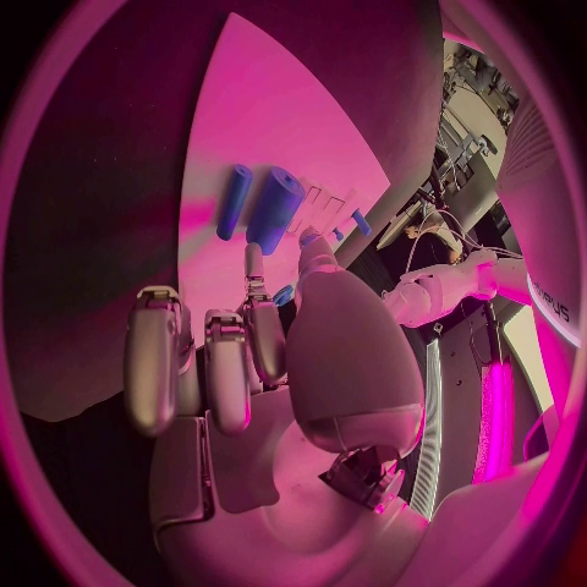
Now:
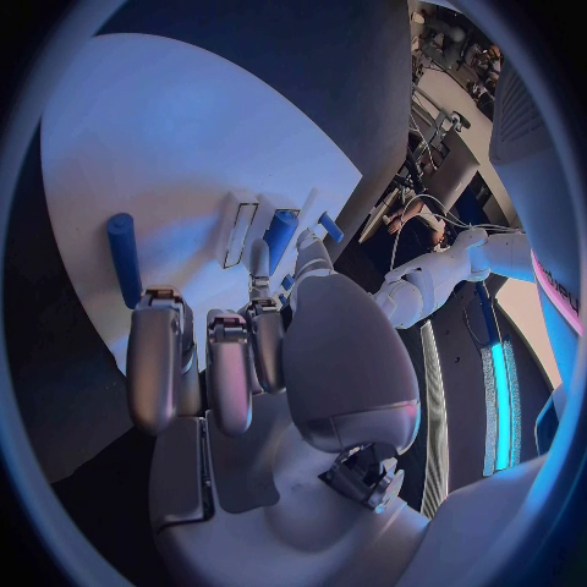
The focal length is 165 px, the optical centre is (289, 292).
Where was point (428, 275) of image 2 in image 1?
[439, 283]
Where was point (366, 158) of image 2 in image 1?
[395, 169]
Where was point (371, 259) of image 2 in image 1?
[386, 267]
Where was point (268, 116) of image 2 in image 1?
[337, 130]
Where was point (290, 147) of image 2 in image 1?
[345, 153]
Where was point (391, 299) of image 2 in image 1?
[403, 296]
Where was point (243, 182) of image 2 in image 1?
[312, 171]
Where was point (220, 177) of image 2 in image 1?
[300, 163]
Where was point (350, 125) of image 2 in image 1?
[386, 142]
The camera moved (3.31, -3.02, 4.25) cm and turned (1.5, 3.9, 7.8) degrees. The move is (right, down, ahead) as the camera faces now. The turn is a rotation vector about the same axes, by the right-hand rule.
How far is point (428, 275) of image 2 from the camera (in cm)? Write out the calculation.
Match in image 1: (439, 283)
Lens distortion: too large to triangulate
Estimated depth: about 28.8 cm
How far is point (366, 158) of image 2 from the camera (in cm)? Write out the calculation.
Match in image 1: (395, 169)
Lens distortion: too large to triangulate
Estimated depth: about 23.4 cm
